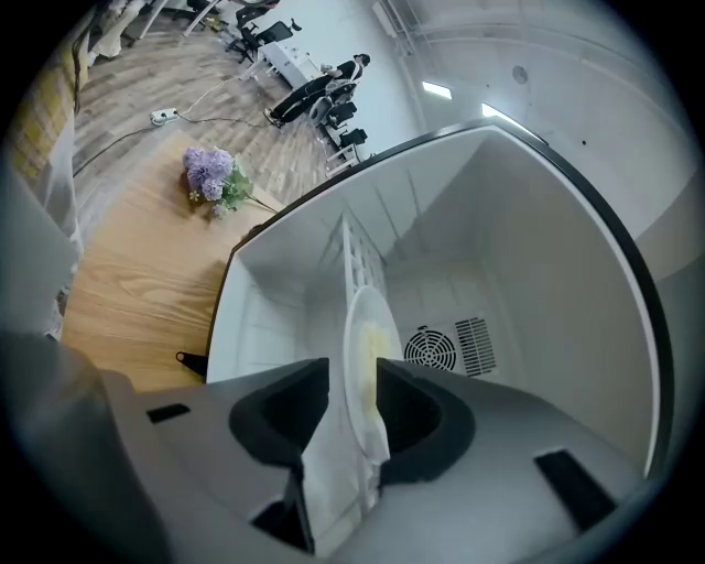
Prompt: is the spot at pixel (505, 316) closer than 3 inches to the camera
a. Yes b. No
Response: b

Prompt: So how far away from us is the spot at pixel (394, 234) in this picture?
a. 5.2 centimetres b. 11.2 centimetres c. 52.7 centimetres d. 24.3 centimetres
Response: d

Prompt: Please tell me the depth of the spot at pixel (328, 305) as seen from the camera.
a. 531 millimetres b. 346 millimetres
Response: b

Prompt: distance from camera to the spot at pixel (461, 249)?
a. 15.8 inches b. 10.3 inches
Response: b

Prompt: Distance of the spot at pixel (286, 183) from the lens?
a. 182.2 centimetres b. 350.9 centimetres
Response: a

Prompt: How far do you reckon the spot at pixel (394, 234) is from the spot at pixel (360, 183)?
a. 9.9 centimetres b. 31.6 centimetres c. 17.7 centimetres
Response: a

